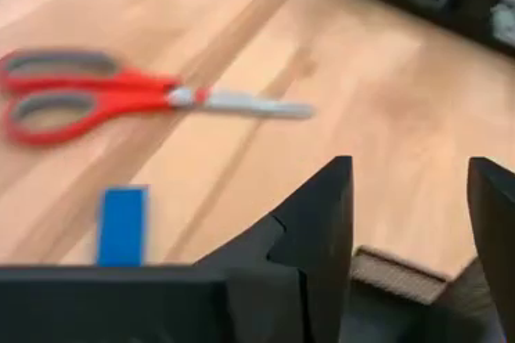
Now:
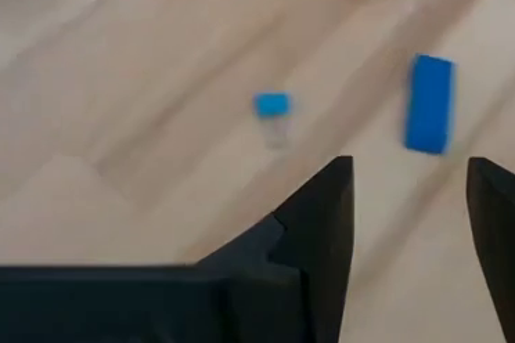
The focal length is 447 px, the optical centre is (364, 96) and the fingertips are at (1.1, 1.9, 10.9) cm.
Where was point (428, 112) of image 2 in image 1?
[120, 239]
